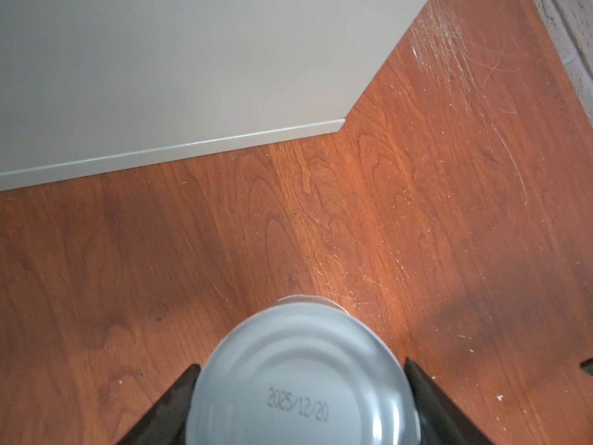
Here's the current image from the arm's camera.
distance camera pixel 29,138
Roughly is fine.
Pixel 29,138 has a depth from the camera of 0.15 m.
Say the depth of pixel 48,384. Roughly is fine.
From the lens, pixel 48,384 is about 0.16 m away.
I'd like the distance from the camera to pixel 573,178. Roughly is fine.
By my estimate, pixel 573,178 is 0.39 m from the camera.
How much further from the lens than pixel 438,348 is pixel 496,255? Roughly is fine.
The depth gap between pixel 438,348 and the farther pixel 496,255 is 0.05 m.
Is it pixel 260,251 or pixel 168,130 that's farther from the camera?
Given pixel 260,251 and pixel 168,130, the farther one from the lens is pixel 260,251.
Now find how far pixel 29,138 is from pixel 496,255. Roughly is fine.
Between pixel 496,255 and pixel 29,138, the distance is 0.44 m.
